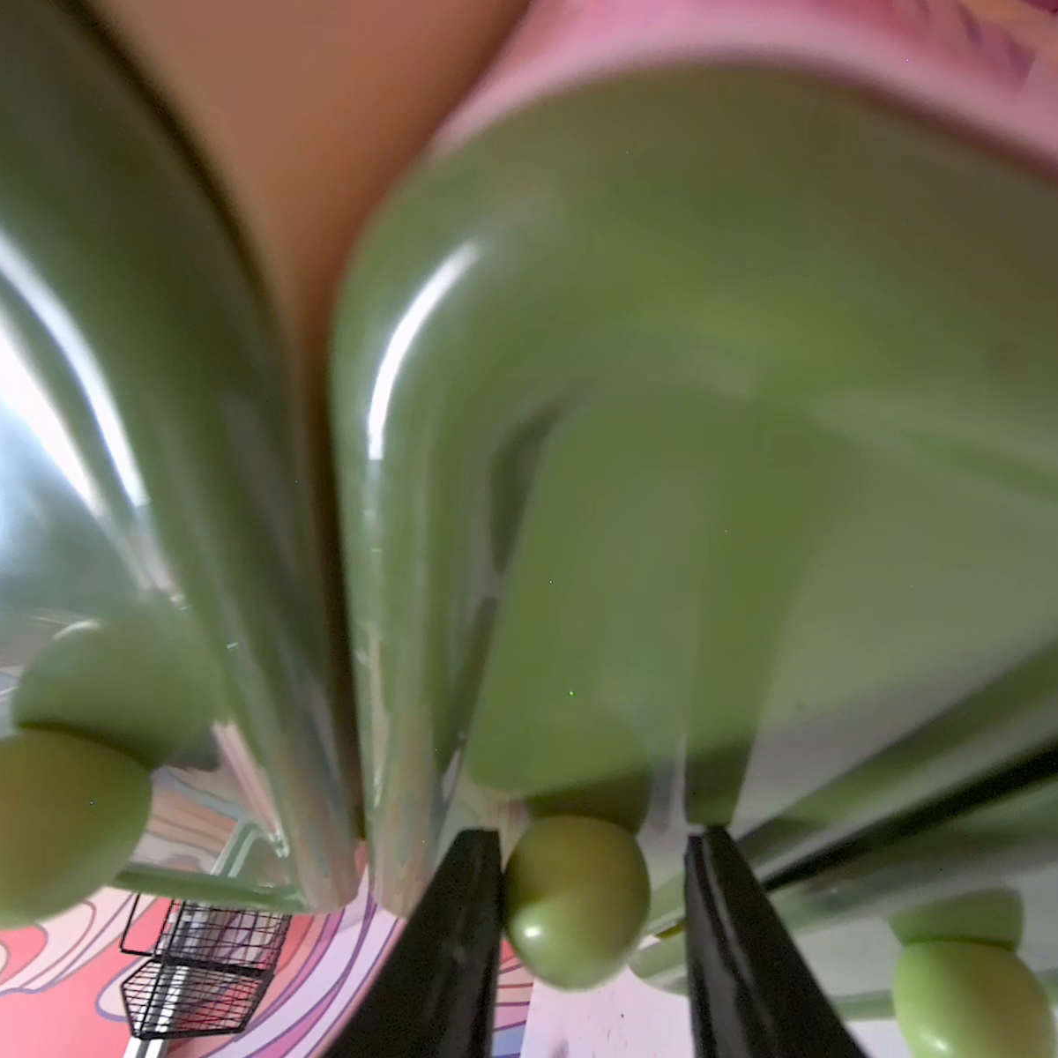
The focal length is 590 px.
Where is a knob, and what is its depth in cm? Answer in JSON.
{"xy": [576, 903], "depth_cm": 8.5}
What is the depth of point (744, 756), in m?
0.08
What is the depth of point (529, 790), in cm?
9.1
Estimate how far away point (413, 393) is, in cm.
4.6
